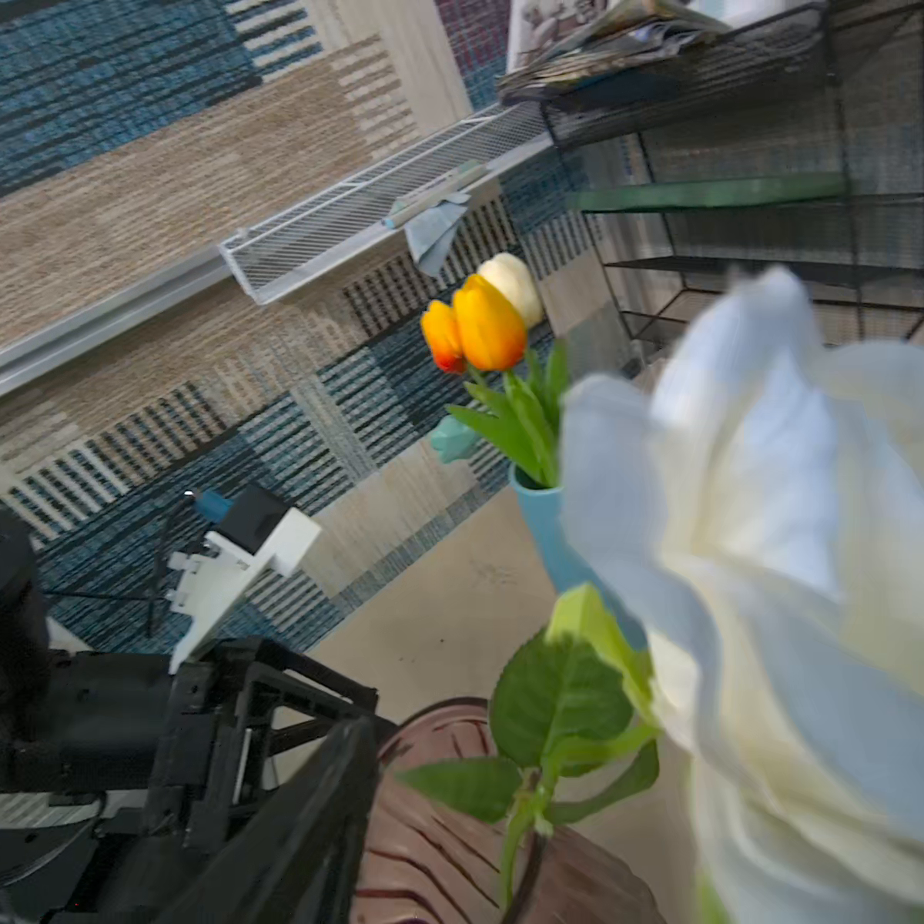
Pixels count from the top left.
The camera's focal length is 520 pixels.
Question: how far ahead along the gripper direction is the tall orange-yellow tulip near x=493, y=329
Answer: 7.9 in

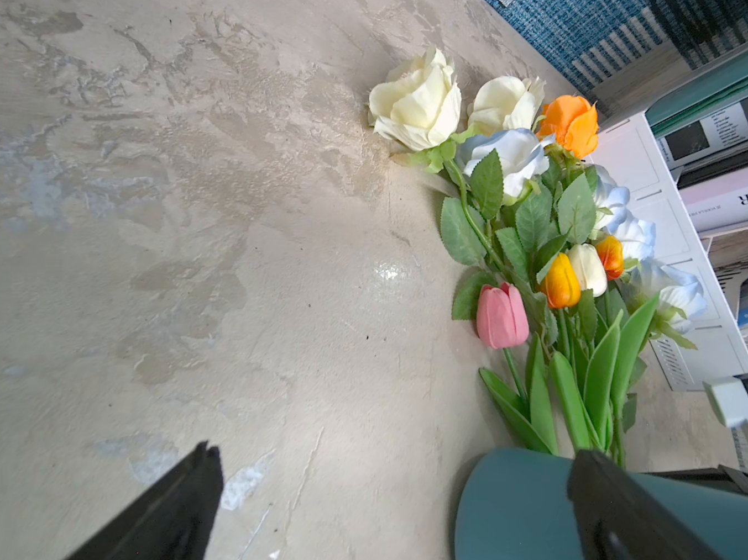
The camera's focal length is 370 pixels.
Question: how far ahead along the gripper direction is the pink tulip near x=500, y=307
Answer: 6.3 in

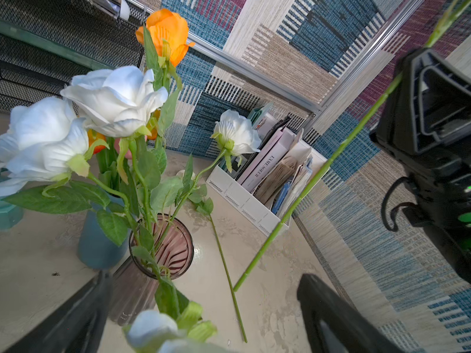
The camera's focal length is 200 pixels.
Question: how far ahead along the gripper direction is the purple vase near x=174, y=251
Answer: 6.7 in

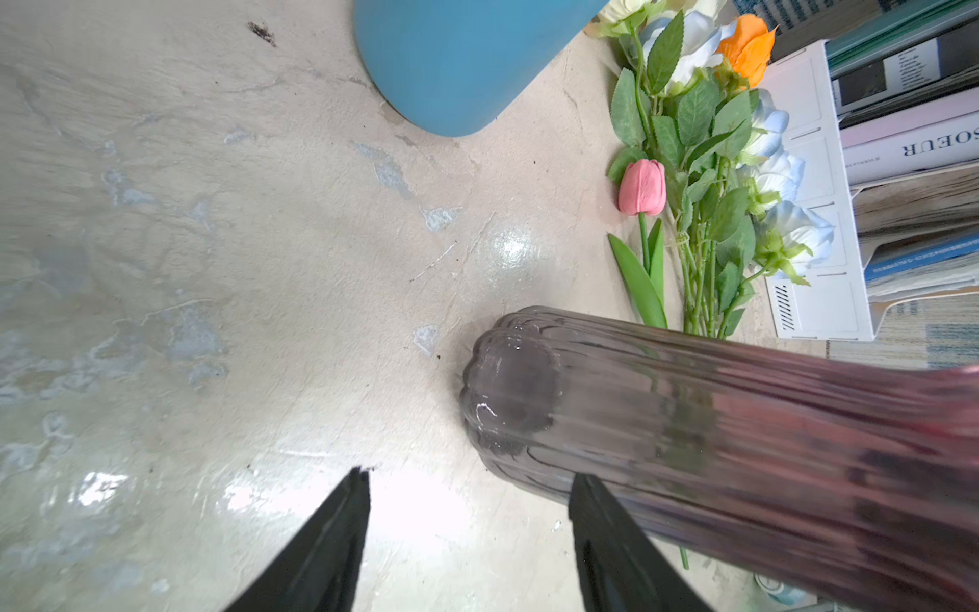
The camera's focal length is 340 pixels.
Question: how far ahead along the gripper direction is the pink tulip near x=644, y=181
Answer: 8.9 in

